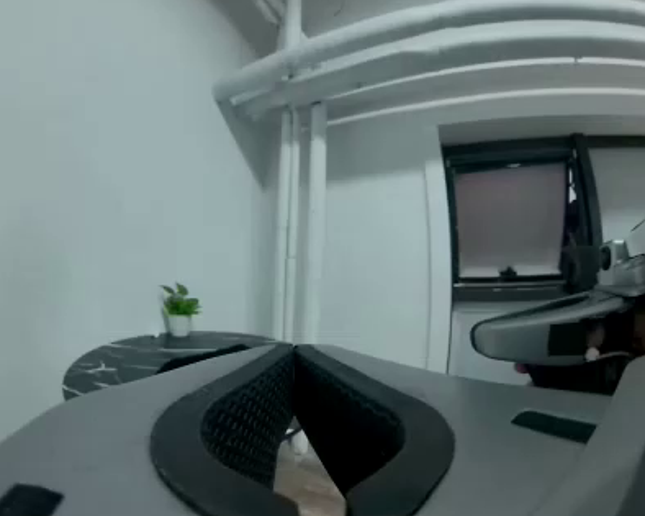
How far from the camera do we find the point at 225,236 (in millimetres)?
1293

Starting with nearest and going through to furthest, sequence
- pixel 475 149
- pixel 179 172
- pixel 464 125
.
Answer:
pixel 179 172, pixel 464 125, pixel 475 149

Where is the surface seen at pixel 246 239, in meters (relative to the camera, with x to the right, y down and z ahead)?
(-0.463, -0.106, 1.462)

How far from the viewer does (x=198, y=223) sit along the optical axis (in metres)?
1.121

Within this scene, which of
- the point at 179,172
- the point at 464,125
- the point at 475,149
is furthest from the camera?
the point at 475,149

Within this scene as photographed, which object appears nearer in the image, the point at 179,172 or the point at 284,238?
the point at 179,172

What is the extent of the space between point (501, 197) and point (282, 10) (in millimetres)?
1788

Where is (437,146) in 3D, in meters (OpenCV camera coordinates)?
(0.614, -0.559, 1.174)

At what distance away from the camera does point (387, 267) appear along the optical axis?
50.24 inches

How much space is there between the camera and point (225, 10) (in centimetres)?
106.6

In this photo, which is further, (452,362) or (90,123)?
(452,362)

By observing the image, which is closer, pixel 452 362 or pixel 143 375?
pixel 143 375

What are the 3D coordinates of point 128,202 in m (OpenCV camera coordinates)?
(-0.754, -0.203, 0.774)

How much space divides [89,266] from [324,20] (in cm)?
184.2

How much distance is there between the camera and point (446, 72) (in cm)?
99.8

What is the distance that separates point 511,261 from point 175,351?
5.715ft

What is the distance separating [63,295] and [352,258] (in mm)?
1279

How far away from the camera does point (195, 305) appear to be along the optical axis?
1005 millimetres

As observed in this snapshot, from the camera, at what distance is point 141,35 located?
65.8 cm

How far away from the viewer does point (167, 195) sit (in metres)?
0.941

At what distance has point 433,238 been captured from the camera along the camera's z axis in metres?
1.196

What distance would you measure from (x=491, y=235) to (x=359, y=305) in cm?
88.4

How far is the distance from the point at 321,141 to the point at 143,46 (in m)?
0.993
